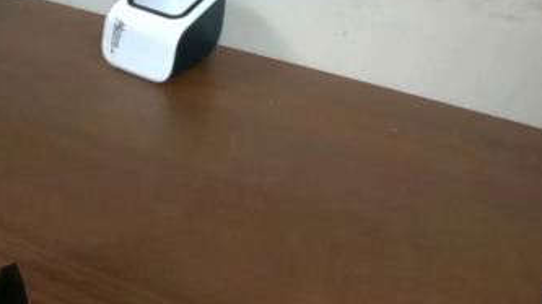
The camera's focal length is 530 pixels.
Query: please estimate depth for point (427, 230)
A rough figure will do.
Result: 413 mm.
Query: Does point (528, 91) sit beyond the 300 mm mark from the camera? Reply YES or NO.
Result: YES.
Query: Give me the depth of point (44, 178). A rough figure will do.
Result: 392 mm.
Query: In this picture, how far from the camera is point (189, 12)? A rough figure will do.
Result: 539 mm.
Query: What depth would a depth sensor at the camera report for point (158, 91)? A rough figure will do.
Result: 531 mm.
